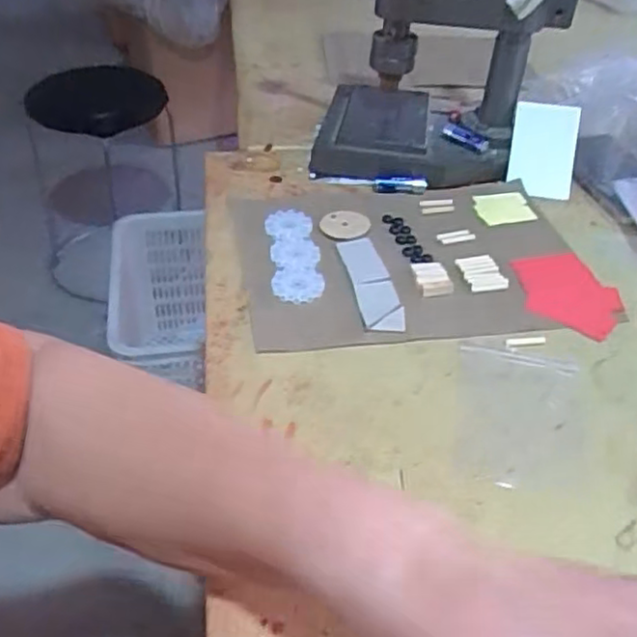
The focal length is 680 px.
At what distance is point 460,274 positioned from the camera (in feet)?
1.780

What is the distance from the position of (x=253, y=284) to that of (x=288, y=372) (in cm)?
9.3

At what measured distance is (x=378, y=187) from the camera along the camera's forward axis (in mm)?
640

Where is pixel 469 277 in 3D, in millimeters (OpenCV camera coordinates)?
(120, -33, 540)

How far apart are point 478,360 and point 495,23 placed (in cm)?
33.5

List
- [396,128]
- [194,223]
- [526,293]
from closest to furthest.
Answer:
1. [526,293]
2. [396,128]
3. [194,223]

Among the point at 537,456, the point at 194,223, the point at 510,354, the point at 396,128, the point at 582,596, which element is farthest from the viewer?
the point at 194,223

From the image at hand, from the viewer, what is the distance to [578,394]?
447 millimetres

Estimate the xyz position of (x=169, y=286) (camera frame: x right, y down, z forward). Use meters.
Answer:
(-0.319, -0.069, 1.451)

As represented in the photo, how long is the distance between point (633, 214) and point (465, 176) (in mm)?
158

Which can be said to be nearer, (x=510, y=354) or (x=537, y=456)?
(x=537, y=456)

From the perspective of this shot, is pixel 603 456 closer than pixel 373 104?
Yes

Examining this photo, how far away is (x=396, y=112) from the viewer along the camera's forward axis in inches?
26.91

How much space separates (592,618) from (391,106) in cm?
58.5

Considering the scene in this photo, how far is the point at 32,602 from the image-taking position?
105.1 cm

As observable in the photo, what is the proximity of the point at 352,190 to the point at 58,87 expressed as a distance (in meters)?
1.048

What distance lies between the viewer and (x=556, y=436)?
420 millimetres

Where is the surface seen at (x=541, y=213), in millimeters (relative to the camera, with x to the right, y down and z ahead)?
(206, -96, 624)

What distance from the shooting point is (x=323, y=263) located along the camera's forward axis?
0.540 meters

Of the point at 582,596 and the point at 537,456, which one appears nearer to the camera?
the point at 582,596

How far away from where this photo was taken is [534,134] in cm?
66.7

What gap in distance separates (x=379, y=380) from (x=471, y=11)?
369 mm

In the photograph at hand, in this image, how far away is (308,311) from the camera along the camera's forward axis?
0.499 m
